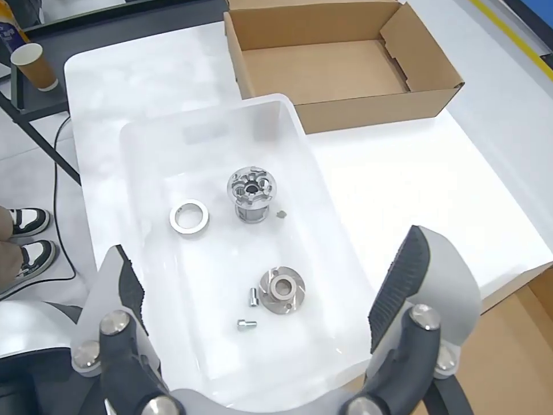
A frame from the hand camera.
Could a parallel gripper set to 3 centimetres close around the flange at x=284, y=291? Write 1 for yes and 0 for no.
0
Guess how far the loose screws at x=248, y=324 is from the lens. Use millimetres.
approx. 307 millimetres
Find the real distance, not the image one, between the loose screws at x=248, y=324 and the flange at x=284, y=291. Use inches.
approx. 2.2 inches
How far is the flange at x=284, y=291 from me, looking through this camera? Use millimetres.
approx. 325 millimetres
